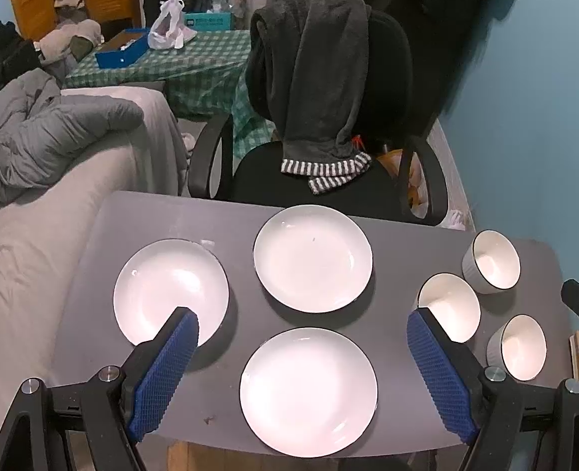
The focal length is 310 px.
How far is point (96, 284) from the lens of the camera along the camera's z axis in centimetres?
42.5

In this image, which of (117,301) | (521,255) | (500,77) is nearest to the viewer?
(117,301)

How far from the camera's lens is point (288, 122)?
0.851 meters

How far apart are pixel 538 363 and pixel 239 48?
1756 mm

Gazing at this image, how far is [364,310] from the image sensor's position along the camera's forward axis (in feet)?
1.461

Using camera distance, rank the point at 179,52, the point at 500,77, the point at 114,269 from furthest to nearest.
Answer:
the point at 179,52 > the point at 500,77 > the point at 114,269

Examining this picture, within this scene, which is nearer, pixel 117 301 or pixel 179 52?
pixel 117 301

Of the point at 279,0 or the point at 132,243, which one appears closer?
the point at 132,243

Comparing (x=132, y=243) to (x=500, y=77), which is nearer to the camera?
(x=132, y=243)

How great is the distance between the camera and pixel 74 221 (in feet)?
2.488

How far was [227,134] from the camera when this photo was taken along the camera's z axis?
2.673 ft

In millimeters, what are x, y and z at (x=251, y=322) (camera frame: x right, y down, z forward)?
(-55, 125, 427)

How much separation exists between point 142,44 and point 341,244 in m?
1.660

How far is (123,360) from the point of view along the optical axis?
37.5 centimetres

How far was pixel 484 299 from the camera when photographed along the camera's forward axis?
458 millimetres

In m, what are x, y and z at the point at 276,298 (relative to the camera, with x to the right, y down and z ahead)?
(-0.018, 0.085, 0.411)

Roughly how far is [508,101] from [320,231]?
74.1cm

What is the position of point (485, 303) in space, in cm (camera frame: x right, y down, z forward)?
(34.5, 12.3, 45.4)

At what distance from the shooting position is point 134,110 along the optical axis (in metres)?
0.900

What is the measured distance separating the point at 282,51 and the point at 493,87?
26.82 inches

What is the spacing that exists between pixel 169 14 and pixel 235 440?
1.992m

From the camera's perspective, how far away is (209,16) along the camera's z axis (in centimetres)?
155.3

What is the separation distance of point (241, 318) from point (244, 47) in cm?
150.4
